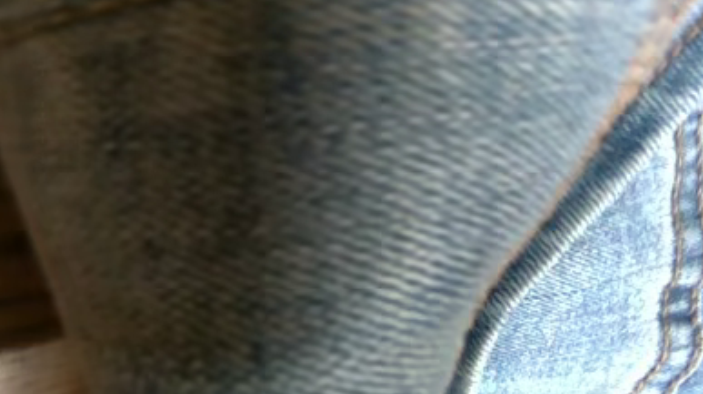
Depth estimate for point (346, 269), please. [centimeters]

6.9cm

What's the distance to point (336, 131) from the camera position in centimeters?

6.4cm

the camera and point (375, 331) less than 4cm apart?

no

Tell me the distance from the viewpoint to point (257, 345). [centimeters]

6.9cm

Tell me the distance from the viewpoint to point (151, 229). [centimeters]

6.6cm

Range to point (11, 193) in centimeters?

7.9cm

